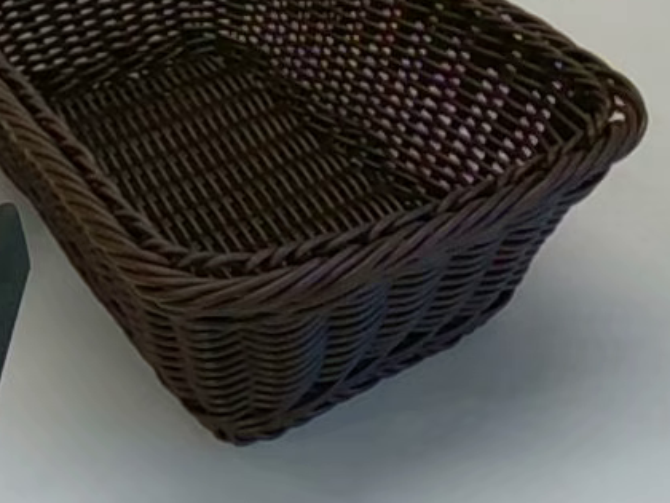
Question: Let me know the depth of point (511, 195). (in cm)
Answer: approx. 30.7cm

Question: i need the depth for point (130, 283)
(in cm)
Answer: approx. 27.6cm

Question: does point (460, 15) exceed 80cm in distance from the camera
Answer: no

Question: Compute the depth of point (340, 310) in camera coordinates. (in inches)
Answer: approx. 11.7in

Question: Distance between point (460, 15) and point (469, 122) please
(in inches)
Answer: approx. 1.6in

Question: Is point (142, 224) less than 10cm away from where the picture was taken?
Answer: no

